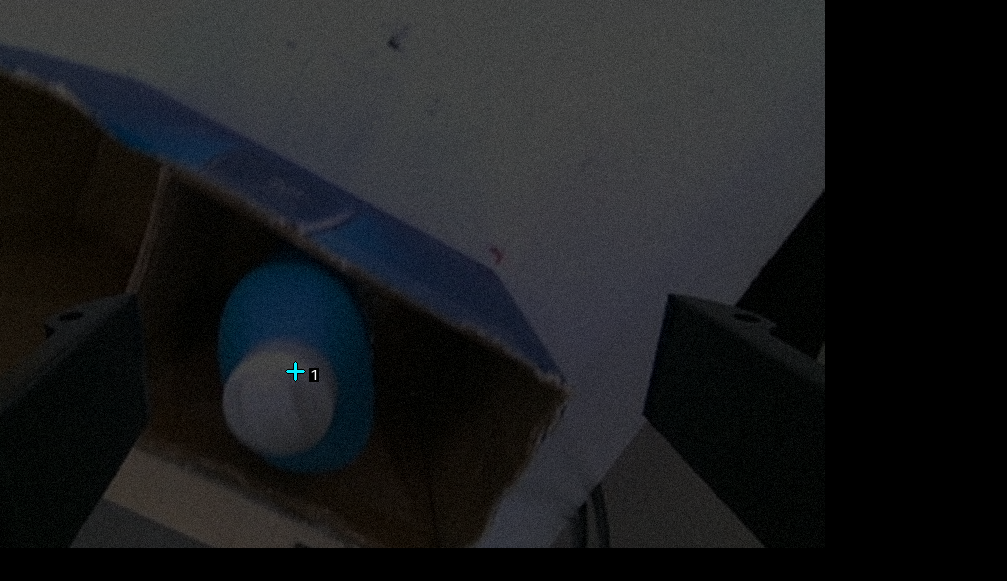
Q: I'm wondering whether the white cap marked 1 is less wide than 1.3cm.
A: No.
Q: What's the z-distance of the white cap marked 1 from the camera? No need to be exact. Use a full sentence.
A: Relative to the camera, the white cap marked 1 sits at a depth of 15cm.
